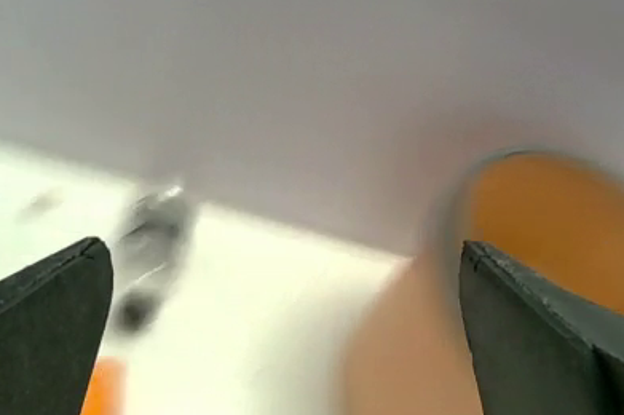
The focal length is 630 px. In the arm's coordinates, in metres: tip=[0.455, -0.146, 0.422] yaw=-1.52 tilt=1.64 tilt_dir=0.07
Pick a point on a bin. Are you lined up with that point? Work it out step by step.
Bin: at (414, 401)
Going straight down, the gripper lands: below the image
Offset right in the image ~ 0.188 m
Offset up in the image ~ 0.102 m
Image right, in the arm's axes = (cos(yaw), sin(yaw)) = (cos(-1.52), sin(-1.52)) = (0.051, -0.999)
Image up, in the arm's axes = (-sin(yaw), cos(yaw)) = (0.999, 0.051)
Move = offset right * image right + offset up * image up = 0.188 * (0.051, -0.999) + 0.102 * (0.999, 0.051) = (0.111, -0.183) m
New position = tip + move = (0.455, -0.146) + (0.111, -0.183) = (0.566, -0.329) m
Length of the move = sqrt(0.111**2 + (-0.183)**2) = 0.214 m
Lined up (within 0.02 m)? 0.214 >= 0.02, so no
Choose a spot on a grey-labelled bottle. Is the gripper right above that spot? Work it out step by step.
Grey-labelled bottle: at (150, 249)
Going straight down, the gripper lands: below the image
Offset right in the image ~ -0.008 m
Offset up in the image ~ 0.241 m
Image right, in the arm's axes = (cos(yaw), sin(yaw)) = (cos(-1.52), sin(-1.52)) = (0.051, -0.999)
Image up, in the arm's axes = (-sin(yaw), cos(yaw)) = (0.999, 0.051)
Move = offset right * image right + offset up * image up = -0.008 * (0.051, -0.999) + 0.241 * (0.999, 0.051) = (0.240, 0.020) m
New position = tip + move = (0.455, -0.146) + (0.240, 0.020) = (0.695, -0.126) m
Length of the move = sqrt(0.240**2 + 0.020**2) = 0.241 m
Lined up (within 0.02 m)? 0.241 >= 0.02, so no
